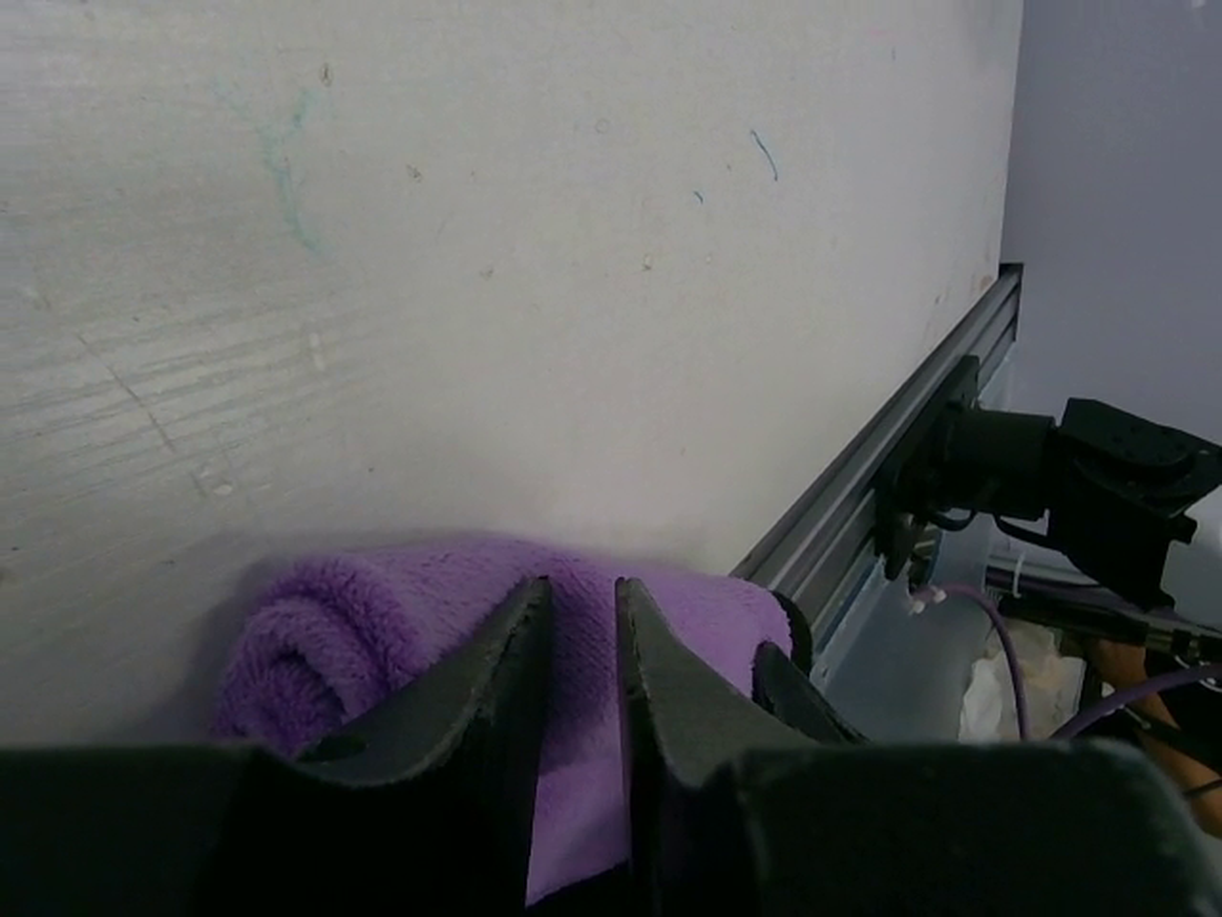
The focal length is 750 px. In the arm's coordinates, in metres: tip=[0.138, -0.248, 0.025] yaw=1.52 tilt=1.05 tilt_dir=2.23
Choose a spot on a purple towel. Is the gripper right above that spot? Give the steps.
Purple towel: at (350, 625)
Going straight down, the gripper lands at: (581, 587)
Gap right in the image ≈ -0.048 m
Gap up in the image ≈ 0.009 m (as if seen from straight overhead; perspective puts the point's pixel below the landing spot)
Image right, in the arm's axes = (cos(yaw), sin(yaw)) = (cos(1.52), sin(1.52)) = (0.051, 0.999)
Image up, in the arm's axes = (-sin(yaw), cos(yaw)) = (-0.999, 0.051)
Move = gap right × image right + gap up × image up = -0.048 × (0.051, 0.999) + 0.009 × (-0.999, 0.051) = (-0.011, -0.047) m
New position = tip + move = (0.138, -0.248) + (-0.011, -0.047) = (0.127, -0.295) m
Length of the move = √((-0.011)² + (-0.047)²) = 0.048 m
Lined up (within 0.02 m)? 0.048 ≥ 0.02, so no
